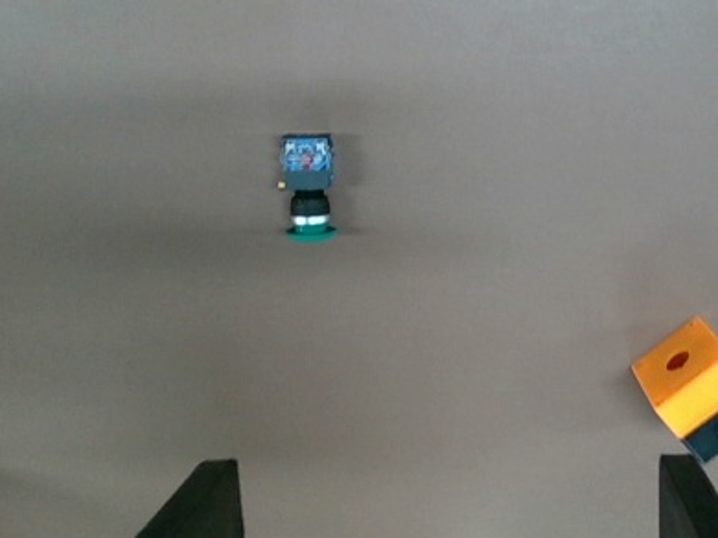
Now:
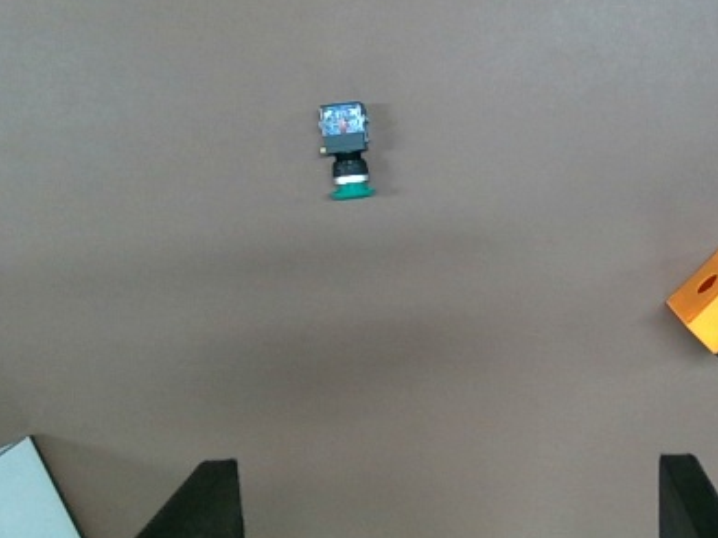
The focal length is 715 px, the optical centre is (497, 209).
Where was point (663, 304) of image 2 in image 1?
[628, 369]
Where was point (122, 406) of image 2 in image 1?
[36, 431]
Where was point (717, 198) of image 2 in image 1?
[696, 267]
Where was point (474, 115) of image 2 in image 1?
[451, 158]
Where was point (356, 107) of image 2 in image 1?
[322, 141]
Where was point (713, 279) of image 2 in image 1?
[684, 357]
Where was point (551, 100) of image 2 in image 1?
[537, 151]
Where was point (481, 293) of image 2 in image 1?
[441, 344]
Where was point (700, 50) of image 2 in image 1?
[700, 115]
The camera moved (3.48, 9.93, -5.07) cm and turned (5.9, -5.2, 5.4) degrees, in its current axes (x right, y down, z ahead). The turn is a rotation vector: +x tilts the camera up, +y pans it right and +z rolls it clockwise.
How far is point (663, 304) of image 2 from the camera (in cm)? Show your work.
Match in image 1: (628, 369)
Lens distortion: small
With the camera's turn undone = (628, 369) rotated by (-5.9, 5.2, -5.4) degrees = (720, 436)
Shift in y = 436 − 304 = 132 px
Pixels from centre = 436 − 209 = 227 px
Depth = (focal length × move down − pixels from centre × move ahead) ÷ shift = (715 × 9.93 − 227 × (-5.07)) ÷ 132 = (7099.95 − (-1150.89)) ÷ 132 = 8250.84 ÷ 132 = 62.5 cm
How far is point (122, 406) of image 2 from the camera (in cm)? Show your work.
Match in image 1: (36, 431)
Lens distortion: small
With the camera's turn undone = (36, 431) rotated by (-5.9, 5.2, -5.4) degrees = (132, 540)
Shift in y = 540 − 406 = 134 px
Pixels from centre = 540 − 209 = 331 px
Depth = (focal length × move down − pixels from centre × move ahead) ÷ shift = (715 × 9.93 − 331 × (-5.07)) ÷ 134 = (7099.95 − (-1678.17)) ÷ 134 = 8778.12 ÷ 134 = 65.5 cm
